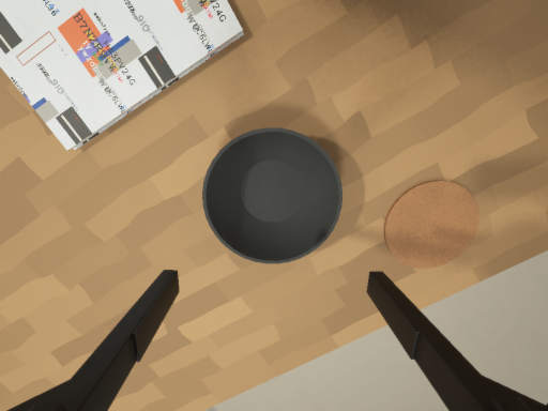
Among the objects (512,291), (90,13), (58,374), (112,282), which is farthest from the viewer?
(512,291)

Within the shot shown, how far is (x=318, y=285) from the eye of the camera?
0.269 m

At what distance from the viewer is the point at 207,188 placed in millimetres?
201

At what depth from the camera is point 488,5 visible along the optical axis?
0.200 m

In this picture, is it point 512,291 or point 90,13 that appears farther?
point 512,291

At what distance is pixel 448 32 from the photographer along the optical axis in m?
0.205

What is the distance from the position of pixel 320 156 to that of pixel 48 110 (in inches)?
9.36

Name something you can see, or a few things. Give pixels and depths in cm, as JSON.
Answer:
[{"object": "book", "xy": [105, 55], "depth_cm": 19.9}, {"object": "coaster", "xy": [431, 224], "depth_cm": 24.6}, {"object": "bowl", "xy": [272, 195], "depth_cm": 23.8}]

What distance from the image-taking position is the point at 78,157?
231 mm

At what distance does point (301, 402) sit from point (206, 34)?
6.301 feet

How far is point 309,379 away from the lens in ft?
4.815

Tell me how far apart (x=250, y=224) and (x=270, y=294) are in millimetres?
90

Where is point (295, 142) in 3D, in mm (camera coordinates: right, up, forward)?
(18, 52, 202)

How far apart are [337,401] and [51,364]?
1735 mm

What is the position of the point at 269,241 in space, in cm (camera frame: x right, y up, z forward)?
(-0.5, -3.5, 23.5)

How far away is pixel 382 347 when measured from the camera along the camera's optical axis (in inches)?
55.35

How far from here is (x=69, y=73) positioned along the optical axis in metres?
0.203

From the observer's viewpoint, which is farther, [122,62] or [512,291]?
[512,291]
